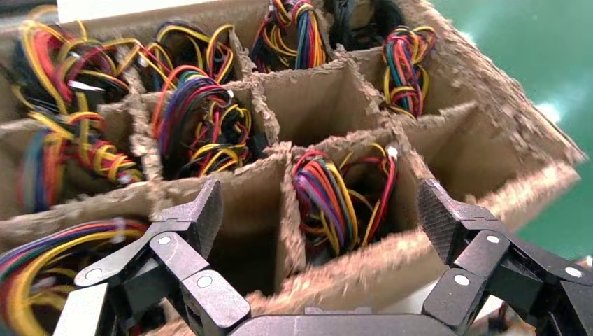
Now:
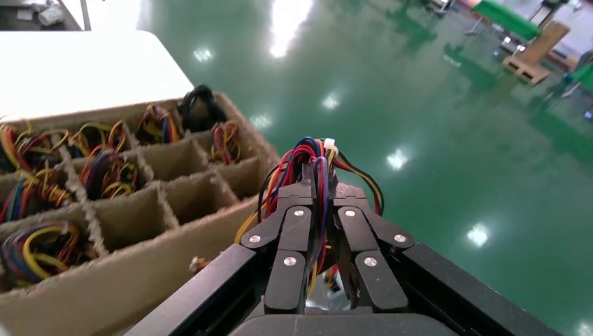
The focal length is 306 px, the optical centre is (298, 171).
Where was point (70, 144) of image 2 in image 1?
[143, 65]
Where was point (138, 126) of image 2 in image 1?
[255, 35]
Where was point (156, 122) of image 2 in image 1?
[287, 25]
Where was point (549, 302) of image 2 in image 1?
out of view
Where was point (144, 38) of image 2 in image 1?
out of view
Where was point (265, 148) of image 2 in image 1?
[499, 83]
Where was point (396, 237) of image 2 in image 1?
on the gripper
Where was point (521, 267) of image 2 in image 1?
out of view
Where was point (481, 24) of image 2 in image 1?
out of view
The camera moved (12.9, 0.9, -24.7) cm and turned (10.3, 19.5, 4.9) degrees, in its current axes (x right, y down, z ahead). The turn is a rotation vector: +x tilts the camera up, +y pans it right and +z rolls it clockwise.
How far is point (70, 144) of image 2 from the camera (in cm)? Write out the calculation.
In image 1: (143, 65)
Lens distortion: small
Corrected for the turn = (143, 65) rotated by (-10.3, -19.5, -4.9) degrees = (-19, 124)
Parallax in x = -19 - 70 = -89 px
Pixels from centre = -19 - 298 = -317 px
Depth = (focal length * move right - pixels from centre * move ahead) / parallax = (306 * 12.9 - (-317) * (-24.7)) / (-89) = (3947.4 - 7829.9) / (-89) = -3882.5 / (-89) = 43.6 cm
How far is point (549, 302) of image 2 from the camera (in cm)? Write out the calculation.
In image 1: out of view, so can't triangulate
Estimated depth ~ 164.6 cm
